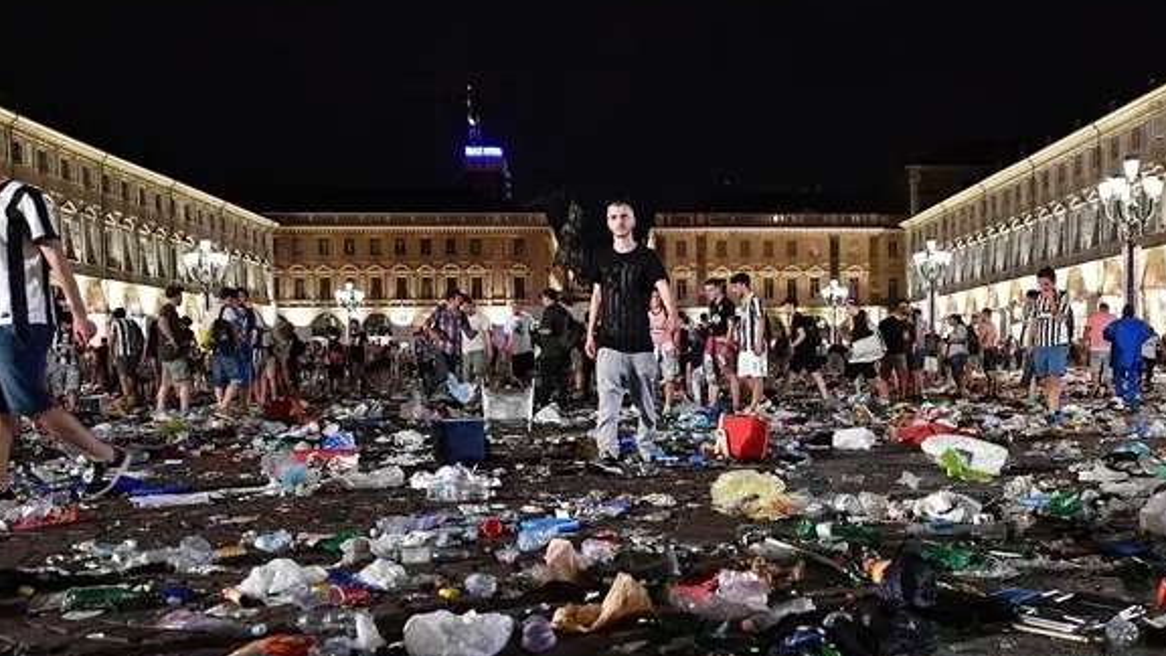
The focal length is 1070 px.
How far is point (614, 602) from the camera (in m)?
3.605
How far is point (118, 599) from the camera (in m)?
3.971
